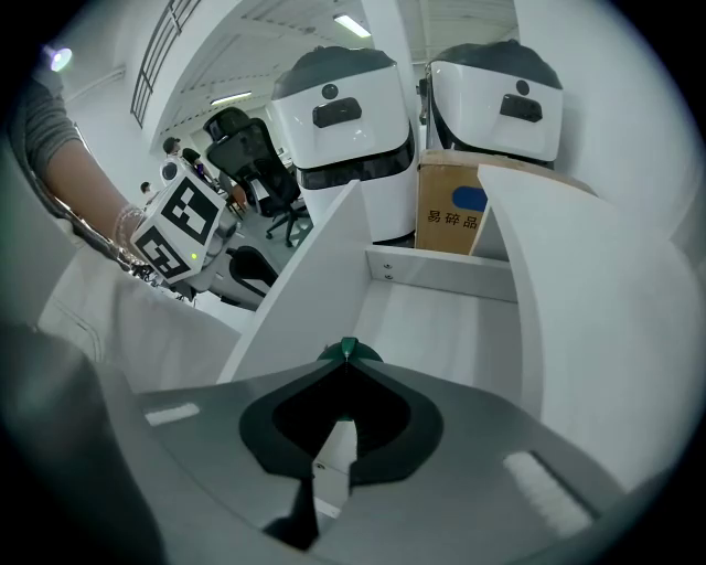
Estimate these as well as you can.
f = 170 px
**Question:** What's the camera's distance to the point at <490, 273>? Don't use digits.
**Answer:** twenty centimetres

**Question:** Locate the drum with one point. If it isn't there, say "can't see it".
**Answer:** can't see it

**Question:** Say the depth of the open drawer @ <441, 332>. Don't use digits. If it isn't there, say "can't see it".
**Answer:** twenty-four centimetres

